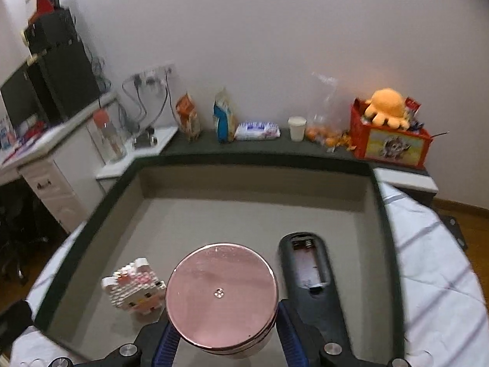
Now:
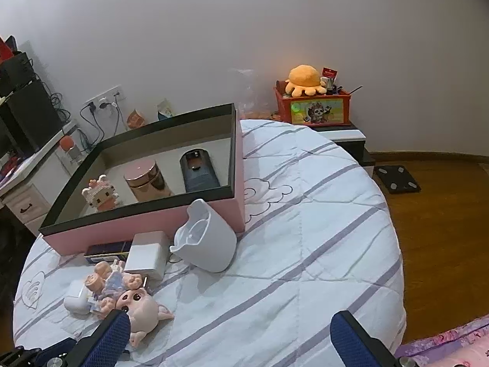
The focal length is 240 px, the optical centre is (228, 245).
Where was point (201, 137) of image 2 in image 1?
[304, 194]
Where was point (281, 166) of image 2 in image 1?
[423, 308]
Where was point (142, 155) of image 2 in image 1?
[206, 195]
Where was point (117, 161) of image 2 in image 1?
[164, 190]
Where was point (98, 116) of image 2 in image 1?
[143, 93]
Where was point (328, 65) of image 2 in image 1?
[411, 95]
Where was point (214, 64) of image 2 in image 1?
[289, 62]
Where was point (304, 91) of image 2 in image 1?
[387, 121]
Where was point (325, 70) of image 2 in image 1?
[408, 100]
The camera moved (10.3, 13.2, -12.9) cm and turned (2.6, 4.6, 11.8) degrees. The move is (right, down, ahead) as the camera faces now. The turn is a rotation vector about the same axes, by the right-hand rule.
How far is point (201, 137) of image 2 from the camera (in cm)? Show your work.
Match in image 1: (304, 194)
Lens distortion: too large to triangulate
Depth ≈ 39.0 cm
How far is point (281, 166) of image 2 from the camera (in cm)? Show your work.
Match in image 1: (423, 308)
Lens distortion: too large to triangulate
Depth ≈ 30.0 cm
